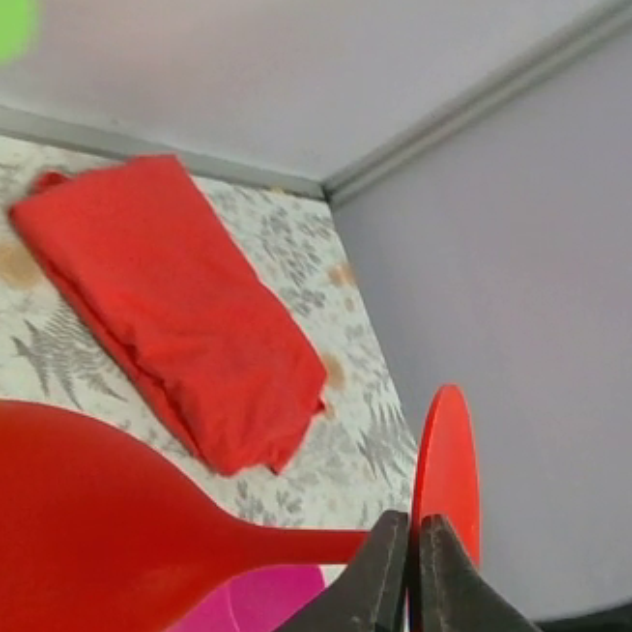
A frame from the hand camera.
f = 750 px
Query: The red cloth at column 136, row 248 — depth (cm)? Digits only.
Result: 63.4
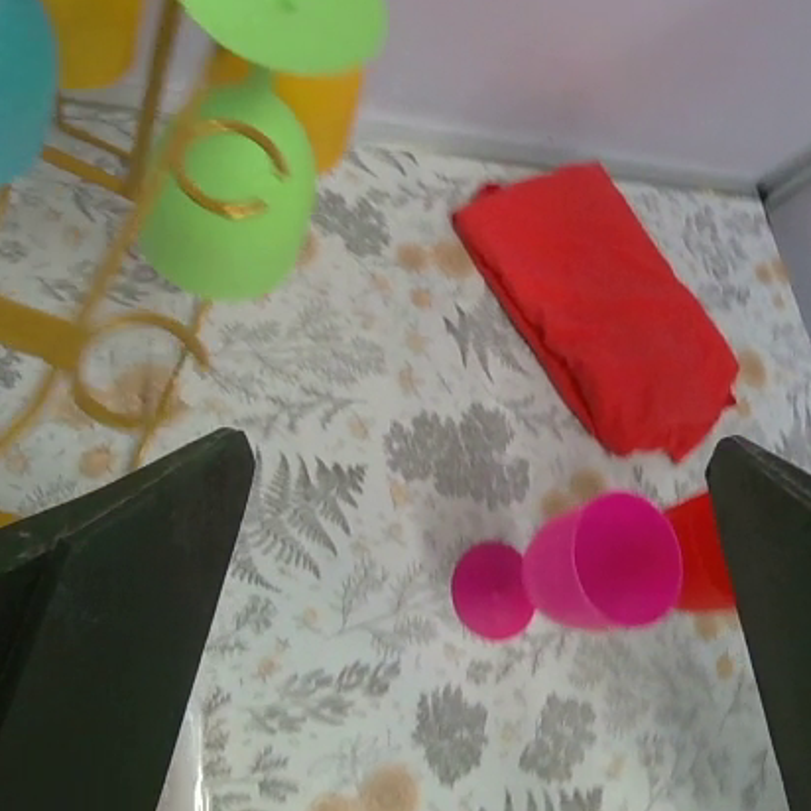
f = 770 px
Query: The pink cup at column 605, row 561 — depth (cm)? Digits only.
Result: 52.3
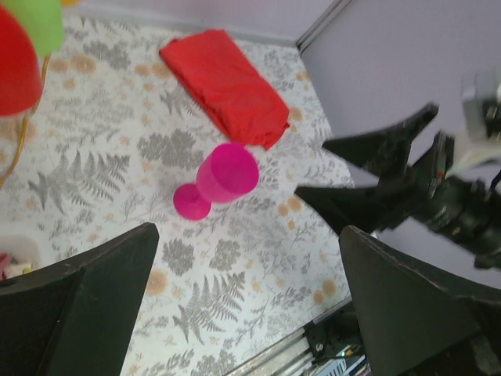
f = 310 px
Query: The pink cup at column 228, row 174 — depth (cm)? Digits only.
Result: 44.0
